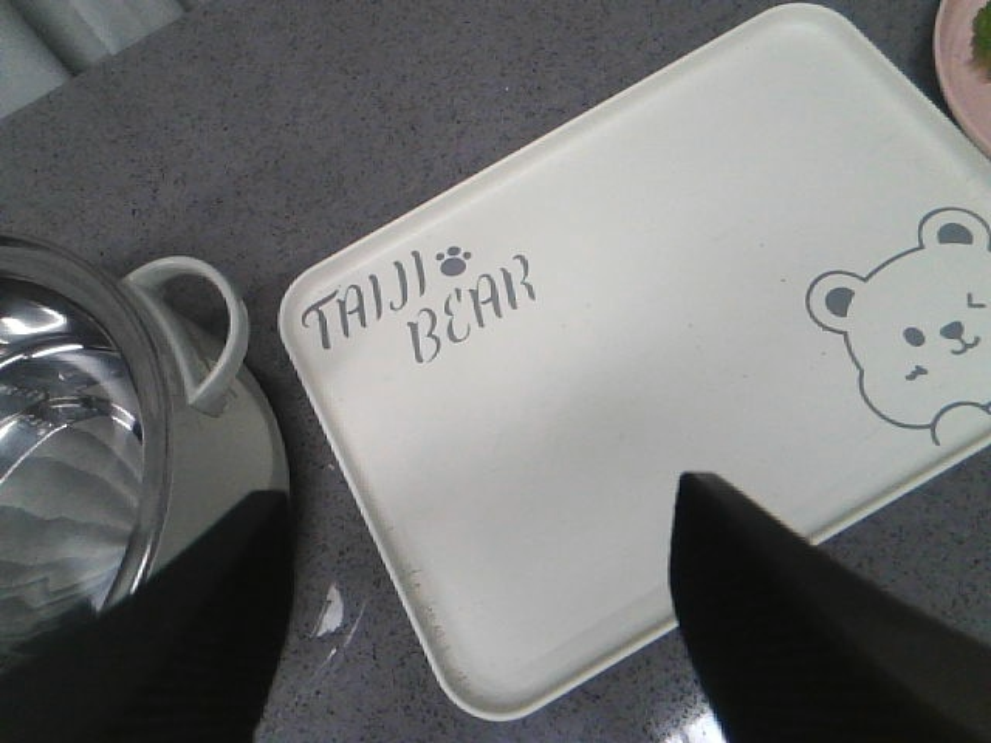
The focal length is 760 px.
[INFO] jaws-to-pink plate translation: 27cm to the right; 5cm up; 33cm forward
